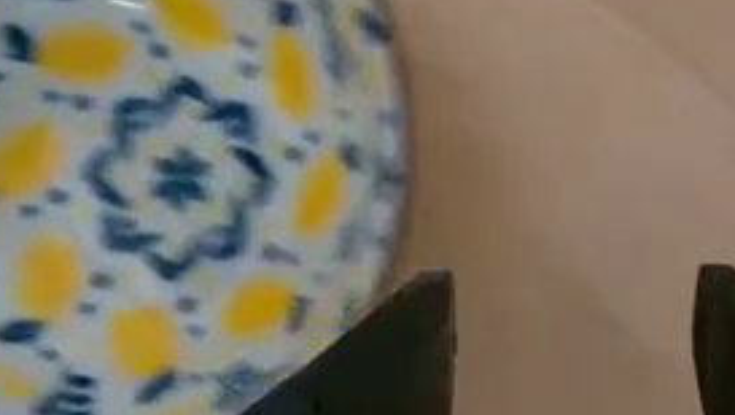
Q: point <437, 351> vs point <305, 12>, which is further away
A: Point <305, 12>.
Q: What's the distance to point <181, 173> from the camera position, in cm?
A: Roughly 19.7cm.
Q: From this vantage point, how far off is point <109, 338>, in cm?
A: Roughly 19.1cm.
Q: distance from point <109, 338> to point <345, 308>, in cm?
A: Roughly 5.8cm.
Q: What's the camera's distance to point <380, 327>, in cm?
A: Roughly 8.7cm.
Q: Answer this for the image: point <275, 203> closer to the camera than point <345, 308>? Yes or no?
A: No.
